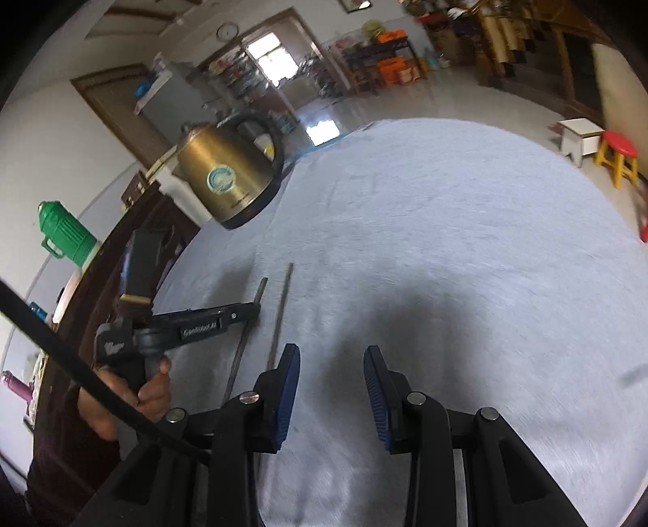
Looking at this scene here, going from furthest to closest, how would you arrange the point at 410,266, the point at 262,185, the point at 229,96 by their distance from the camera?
1. the point at 229,96
2. the point at 262,185
3. the point at 410,266

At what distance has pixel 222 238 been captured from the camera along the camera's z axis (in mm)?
472

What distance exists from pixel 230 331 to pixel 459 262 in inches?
10.42

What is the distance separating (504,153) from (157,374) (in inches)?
17.87

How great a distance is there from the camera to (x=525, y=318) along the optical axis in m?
0.14

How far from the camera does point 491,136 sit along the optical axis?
26.0cm

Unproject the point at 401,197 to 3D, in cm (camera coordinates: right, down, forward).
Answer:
(8.7, -10.5, 27.4)

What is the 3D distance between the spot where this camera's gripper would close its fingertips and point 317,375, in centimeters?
8.2

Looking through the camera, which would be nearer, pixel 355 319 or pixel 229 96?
pixel 355 319

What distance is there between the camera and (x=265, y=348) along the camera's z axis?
246mm

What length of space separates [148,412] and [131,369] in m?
0.04

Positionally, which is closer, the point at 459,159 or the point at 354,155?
the point at 459,159

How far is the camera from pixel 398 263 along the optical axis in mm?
224

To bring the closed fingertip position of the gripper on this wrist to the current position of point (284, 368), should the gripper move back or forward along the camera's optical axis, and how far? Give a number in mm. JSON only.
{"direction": "back", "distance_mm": 31}

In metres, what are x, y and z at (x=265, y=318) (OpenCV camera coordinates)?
(-0.070, 0.037, 0.270)

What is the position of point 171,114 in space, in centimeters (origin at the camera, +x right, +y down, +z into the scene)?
(-170.2, -185.5, 180.4)

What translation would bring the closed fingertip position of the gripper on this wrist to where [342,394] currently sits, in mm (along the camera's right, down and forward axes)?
(9, 48, 51)

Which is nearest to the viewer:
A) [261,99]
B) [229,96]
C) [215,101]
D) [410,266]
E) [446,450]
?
[446,450]

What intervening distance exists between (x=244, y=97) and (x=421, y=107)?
300.5cm

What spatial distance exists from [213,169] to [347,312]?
0.35 m

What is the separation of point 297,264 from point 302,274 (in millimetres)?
21

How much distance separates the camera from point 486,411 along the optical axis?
0.213 feet

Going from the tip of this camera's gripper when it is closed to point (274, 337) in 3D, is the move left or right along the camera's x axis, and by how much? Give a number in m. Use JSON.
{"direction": "left", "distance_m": 0.056}

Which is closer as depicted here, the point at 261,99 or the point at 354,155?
the point at 354,155

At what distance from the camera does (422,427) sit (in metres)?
0.06

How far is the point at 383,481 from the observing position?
126mm

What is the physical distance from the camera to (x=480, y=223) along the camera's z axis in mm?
201
